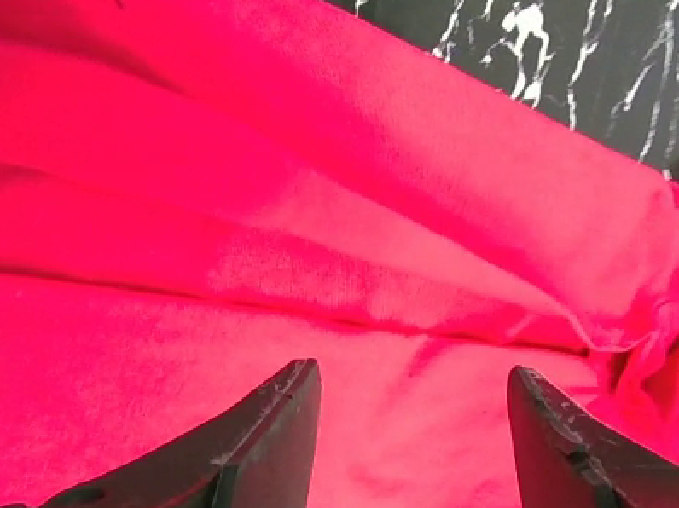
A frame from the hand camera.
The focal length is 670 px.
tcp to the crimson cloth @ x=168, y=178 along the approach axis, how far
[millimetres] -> 68
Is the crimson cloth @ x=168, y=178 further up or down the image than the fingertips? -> up
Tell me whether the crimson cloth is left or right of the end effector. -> left
